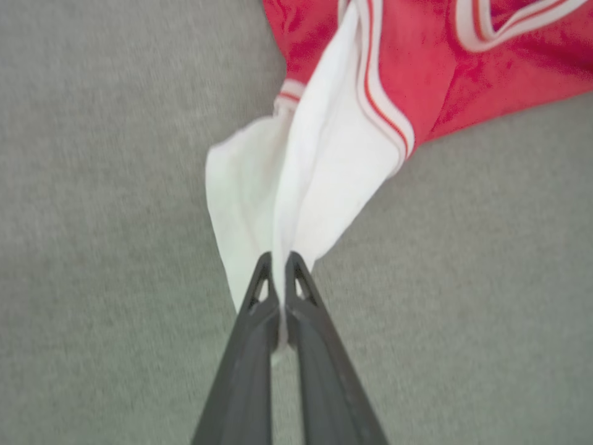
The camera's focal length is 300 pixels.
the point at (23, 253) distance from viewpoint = 5.6 inches
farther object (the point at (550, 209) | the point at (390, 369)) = The point at (550, 209)
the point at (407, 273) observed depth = 6.8 inches
